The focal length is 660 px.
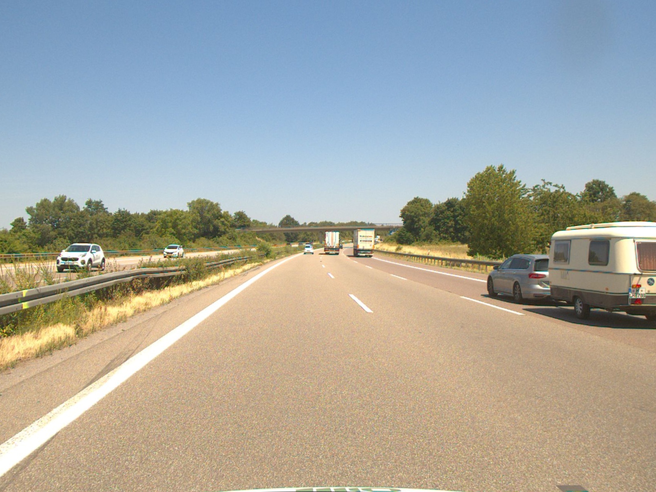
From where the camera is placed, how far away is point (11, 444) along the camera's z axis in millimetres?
5044

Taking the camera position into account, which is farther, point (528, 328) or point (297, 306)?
point (297, 306)

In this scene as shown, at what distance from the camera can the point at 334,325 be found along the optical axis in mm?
13213

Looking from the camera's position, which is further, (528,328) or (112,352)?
(528,328)

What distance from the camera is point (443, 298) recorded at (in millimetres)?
20925

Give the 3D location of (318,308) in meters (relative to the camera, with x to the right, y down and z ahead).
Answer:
(-0.24, 1.51, 16.94)

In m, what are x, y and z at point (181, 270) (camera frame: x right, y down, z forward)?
(-5.71, 0.92, 25.76)

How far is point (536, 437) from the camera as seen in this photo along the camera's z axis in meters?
5.49

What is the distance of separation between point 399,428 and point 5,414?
3.60 m

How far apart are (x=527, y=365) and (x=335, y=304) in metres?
9.52

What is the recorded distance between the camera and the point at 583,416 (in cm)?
628

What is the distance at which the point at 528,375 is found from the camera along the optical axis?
830 cm

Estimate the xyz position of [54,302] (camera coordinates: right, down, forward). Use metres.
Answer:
(-5.05, 0.99, 12.11)

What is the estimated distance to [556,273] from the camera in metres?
18.3

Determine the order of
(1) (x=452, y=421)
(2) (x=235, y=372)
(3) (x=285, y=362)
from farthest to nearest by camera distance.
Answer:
(3) (x=285, y=362), (2) (x=235, y=372), (1) (x=452, y=421)

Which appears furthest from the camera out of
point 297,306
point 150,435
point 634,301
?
point 297,306

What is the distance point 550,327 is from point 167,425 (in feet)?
32.3

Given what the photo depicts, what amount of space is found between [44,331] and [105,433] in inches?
242

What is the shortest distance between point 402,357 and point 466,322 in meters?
5.35

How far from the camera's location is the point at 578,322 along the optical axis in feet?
48.4

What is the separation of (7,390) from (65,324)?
5338 millimetres

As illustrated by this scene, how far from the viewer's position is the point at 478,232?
61044 millimetres

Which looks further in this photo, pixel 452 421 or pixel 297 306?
pixel 297 306
